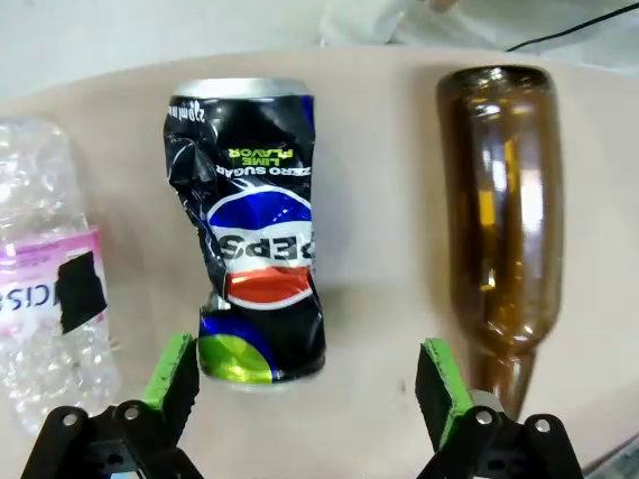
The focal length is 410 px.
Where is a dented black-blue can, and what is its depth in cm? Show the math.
Pixel: (252, 267)
Endpoints: (236, 78), (252, 385)
Apparent size = √((252 - 236)² + (385 - 78)²) = 307 px
True size ≈ 10.2 cm
Depth = focal length × true size / apparent size = 410 × 10.2 / 307 = 13.6 cm
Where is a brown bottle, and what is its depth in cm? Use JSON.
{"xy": [499, 211], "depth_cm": 13.8}
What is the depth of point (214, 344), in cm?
13.5
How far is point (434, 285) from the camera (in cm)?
18.6
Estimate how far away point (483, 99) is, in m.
0.130
